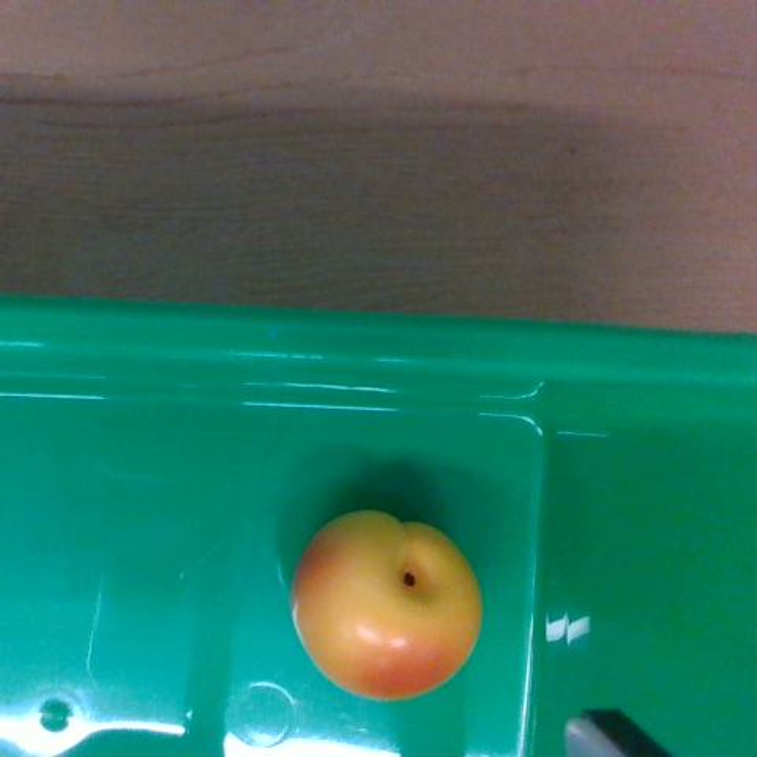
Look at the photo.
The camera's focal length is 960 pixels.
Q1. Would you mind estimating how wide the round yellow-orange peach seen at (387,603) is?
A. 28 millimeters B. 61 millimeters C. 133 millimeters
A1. B

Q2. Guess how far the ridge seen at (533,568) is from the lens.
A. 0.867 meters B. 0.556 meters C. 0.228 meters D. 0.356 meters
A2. D

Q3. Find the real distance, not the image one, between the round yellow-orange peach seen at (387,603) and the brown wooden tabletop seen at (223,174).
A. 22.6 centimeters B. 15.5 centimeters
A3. B

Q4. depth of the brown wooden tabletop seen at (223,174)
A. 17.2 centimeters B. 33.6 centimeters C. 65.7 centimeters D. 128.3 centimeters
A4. B

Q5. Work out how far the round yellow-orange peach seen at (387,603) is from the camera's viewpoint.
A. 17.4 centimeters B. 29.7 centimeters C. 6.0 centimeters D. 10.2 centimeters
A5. B

